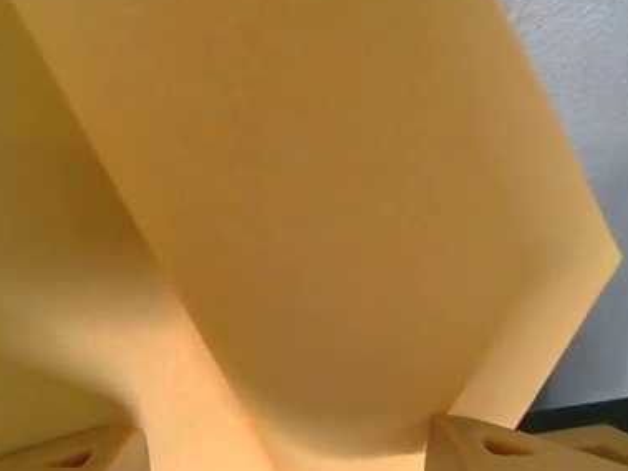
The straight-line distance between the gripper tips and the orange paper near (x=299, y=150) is 4 centimetres.
